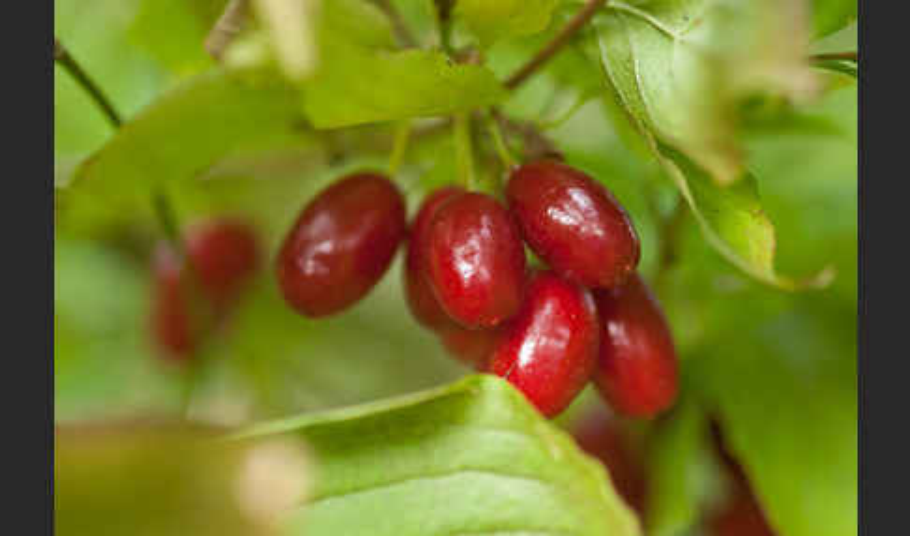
Where along the depth axis is the cornelian cherry fruit located at (341, 244), counting from the camera? In cm, please. Round it. Leave out the unit.
Answer: 18
the cornelian cherry fruit located at (341, 244), width
In cm, please. Round it. Leave out the unit.
Answer: 1
From the image, estimate how long the cluster of red berries located at (499, 282) really is. In cm, please. Round it. Leave out the unit.
Answer: 4
Checking: how far is the green leaf located at (178, 145) from my camera right now? In cm, please. Round it. Leave out the unit.
Answer: 18
How far is the cluster of red berries located at (499, 282) away from the green leaf located at (178, 145)? In cm, please. Round it. Leave out the unit.
Answer: 4
